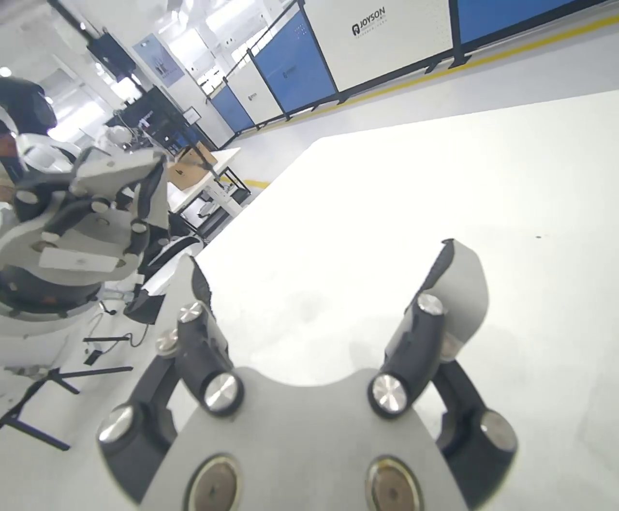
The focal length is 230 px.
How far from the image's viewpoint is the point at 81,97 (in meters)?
3.404

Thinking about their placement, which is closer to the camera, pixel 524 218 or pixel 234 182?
pixel 524 218

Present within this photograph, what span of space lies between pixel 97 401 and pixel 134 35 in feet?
15.629

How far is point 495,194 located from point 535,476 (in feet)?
0.777

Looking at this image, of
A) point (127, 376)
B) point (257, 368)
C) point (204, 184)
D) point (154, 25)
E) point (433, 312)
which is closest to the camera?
point (433, 312)

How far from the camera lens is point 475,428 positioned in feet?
0.204

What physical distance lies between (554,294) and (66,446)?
2638 millimetres

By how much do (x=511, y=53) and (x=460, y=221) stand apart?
2.249 meters

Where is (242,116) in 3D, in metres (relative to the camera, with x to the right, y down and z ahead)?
(-1.300, -2.366, 4.006)

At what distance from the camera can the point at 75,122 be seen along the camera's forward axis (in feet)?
11.245

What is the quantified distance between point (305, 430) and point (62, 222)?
18.0 centimetres

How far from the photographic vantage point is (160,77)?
3.505 m

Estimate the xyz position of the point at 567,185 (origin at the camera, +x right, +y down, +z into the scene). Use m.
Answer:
(0.246, -0.056, 0.209)

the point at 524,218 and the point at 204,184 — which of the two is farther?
the point at 204,184

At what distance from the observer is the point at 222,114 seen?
4265mm

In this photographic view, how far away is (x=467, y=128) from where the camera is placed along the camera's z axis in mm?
337

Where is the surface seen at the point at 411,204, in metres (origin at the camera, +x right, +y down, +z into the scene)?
(0.135, -0.054, 0.299)

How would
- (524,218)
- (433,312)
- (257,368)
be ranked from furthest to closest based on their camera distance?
(257,368), (524,218), (433,312)

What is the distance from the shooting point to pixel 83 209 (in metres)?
0.132

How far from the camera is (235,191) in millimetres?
2173

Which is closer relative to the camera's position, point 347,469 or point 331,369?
point 347,469

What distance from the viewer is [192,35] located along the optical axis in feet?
12.669

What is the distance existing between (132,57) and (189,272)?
5065 mm
